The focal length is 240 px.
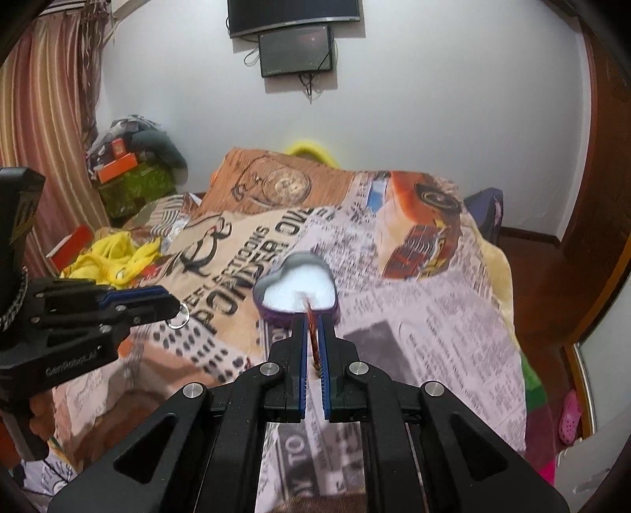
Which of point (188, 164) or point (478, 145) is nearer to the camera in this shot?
point (478, 145)

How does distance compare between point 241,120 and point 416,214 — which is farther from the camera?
point 241,120

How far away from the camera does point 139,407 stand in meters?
0.152

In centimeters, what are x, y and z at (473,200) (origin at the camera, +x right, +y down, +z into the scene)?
(98.1, -35.9, 116.6)

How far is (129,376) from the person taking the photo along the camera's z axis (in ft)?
0.567

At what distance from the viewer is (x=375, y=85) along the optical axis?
1029 mm

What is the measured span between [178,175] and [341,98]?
1.281m

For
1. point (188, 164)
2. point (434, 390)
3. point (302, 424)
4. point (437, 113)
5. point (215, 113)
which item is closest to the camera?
point (434, 390)

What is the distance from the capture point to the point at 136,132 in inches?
46.11

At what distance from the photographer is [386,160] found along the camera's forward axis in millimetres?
1292

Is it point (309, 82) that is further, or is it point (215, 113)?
point (215, 113)

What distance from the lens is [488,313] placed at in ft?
0.833

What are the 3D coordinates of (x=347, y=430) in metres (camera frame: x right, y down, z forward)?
(0.034, 0.141, 0.166)

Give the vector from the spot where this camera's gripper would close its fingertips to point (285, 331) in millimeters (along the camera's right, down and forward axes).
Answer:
(-26, 45, 143)

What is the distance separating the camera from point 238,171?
2.169ft

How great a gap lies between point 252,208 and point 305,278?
0.321 metres

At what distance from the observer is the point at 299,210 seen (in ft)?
1.440

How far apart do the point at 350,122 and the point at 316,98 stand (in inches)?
9.48

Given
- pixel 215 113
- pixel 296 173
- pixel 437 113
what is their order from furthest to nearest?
pixel 215 113
pixel 437 113
pixel 296 173

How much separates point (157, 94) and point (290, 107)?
101.7 cm

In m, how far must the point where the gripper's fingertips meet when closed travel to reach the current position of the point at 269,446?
0.127

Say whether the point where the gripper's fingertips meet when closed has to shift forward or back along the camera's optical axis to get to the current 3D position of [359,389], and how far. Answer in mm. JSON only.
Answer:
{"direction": "back", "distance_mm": 58}

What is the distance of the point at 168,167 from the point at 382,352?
184.5cm

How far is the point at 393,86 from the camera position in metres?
1.009

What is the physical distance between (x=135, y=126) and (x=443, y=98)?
1.941 m

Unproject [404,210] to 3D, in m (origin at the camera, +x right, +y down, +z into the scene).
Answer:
(0.240, -0.125, 0.560)

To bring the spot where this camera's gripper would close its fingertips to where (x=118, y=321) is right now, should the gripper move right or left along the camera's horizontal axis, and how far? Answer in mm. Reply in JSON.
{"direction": "left", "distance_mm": 109}
